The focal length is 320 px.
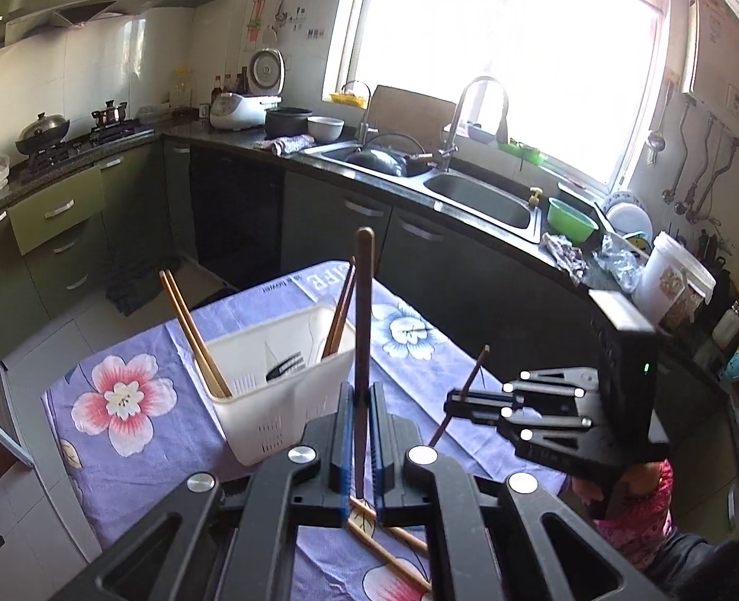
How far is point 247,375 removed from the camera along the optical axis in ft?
0.957

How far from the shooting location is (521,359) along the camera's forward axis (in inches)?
34.63

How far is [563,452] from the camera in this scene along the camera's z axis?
0.158m

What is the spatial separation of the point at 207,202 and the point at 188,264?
1.859 feet

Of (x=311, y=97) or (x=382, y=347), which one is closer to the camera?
(x=382, y=347)

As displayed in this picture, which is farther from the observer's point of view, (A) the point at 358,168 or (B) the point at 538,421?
(A) the point at 358,168

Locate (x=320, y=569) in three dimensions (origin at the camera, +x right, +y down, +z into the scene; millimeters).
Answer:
(-49, 276, 243)

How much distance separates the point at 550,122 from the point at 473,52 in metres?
0.446

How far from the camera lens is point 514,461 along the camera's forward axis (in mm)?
382

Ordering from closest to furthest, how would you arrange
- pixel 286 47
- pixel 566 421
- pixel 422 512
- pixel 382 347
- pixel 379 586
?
pixel 422 512 < pixel 566 421 < pixel 379 586 < pixel 382 347 < pixel 286 47

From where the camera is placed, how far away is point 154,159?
124.7 cm

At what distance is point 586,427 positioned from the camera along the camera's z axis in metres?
0.174

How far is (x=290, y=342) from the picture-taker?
312 mm

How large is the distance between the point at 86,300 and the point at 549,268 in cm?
202.1

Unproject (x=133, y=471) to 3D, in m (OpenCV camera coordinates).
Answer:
(-0.280, 0.201, 0.265)

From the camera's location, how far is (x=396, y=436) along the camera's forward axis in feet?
0.293

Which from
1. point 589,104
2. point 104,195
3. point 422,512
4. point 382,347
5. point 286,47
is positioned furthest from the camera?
point 286,47

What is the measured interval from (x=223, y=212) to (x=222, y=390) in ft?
4.040

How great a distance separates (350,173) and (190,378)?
735mm

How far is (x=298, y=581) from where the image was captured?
22.7 cm

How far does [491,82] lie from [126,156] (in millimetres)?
1687

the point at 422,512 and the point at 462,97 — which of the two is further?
the point at 462,97

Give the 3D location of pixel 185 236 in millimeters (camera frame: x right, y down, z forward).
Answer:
(-1011, -364, 1542)
